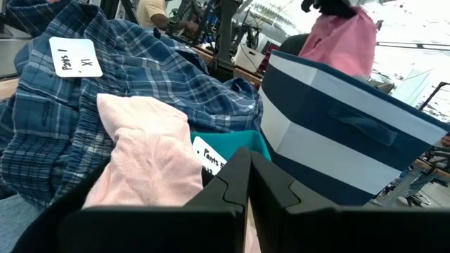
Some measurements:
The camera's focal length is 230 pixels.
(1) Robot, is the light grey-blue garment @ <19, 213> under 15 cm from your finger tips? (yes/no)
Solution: No.
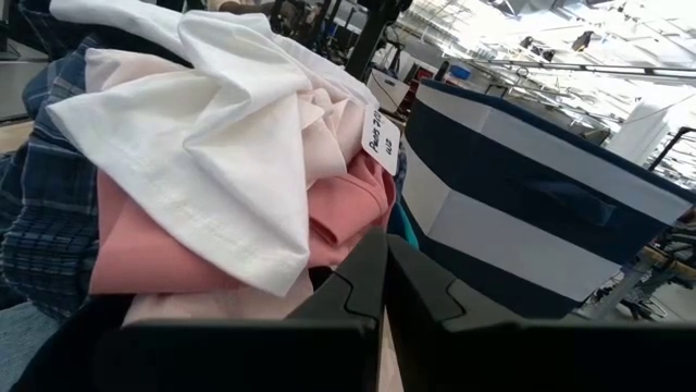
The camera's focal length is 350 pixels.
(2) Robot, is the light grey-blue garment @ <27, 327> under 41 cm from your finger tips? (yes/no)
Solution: Yes.
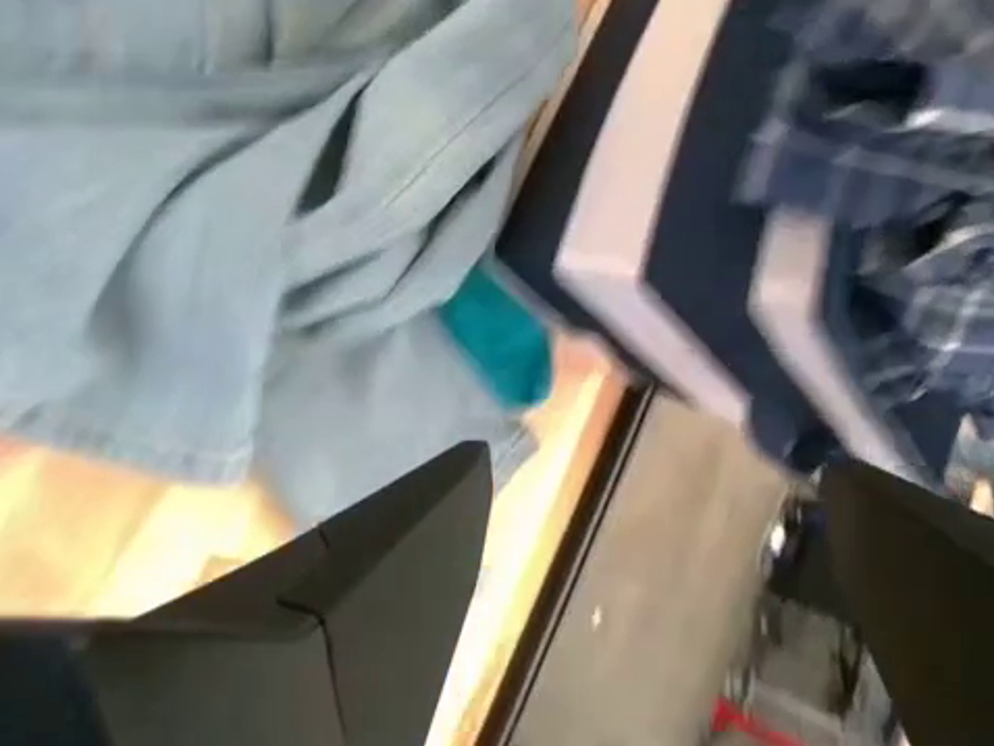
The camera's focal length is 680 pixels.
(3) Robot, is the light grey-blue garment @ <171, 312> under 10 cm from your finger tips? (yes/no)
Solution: No.
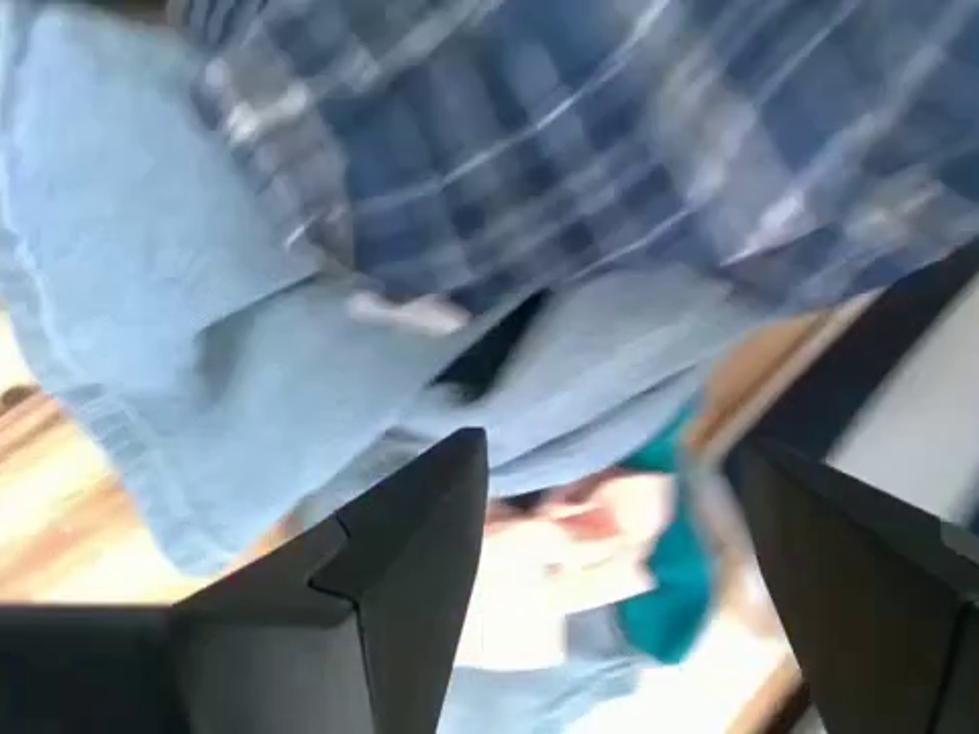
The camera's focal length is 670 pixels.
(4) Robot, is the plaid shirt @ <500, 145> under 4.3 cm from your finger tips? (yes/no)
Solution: No.
